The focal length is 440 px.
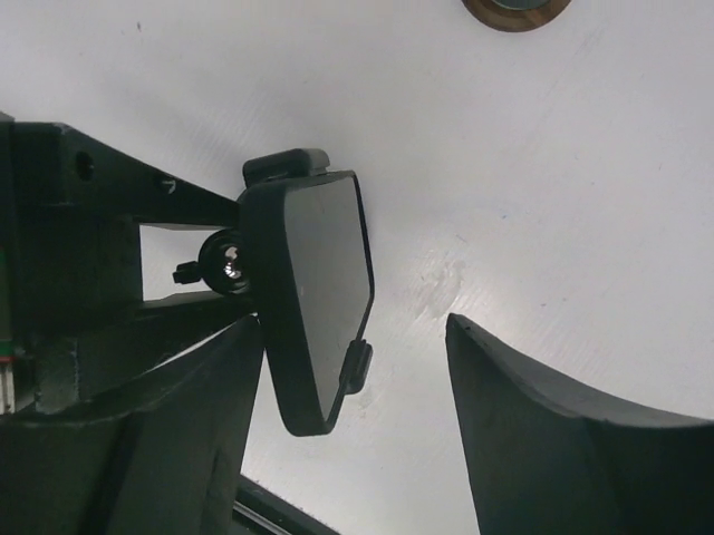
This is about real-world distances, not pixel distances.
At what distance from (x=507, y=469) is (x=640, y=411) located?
0.030 metres

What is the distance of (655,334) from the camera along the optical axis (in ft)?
1.136

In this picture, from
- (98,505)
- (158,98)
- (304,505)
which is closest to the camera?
(98,505)

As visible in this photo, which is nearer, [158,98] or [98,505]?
[98,505]

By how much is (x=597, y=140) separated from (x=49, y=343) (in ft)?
1.190

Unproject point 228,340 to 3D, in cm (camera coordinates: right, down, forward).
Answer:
(-3.5, 1.8, 11.7)

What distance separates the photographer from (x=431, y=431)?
0.361m

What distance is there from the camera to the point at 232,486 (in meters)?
0.114

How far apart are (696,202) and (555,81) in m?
0.145

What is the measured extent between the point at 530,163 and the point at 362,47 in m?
0.156

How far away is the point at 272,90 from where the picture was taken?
0.333 m

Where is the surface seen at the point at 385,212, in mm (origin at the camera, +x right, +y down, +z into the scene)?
(21, -48, 341)

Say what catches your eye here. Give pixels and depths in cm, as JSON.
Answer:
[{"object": "black phone", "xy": [318, 284], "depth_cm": 13.3}]

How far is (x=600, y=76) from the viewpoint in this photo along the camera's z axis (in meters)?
0.325

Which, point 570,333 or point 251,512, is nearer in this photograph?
point 570,333

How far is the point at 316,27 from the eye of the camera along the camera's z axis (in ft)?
1.073

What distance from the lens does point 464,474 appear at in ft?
1.196

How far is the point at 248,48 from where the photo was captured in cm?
33.0
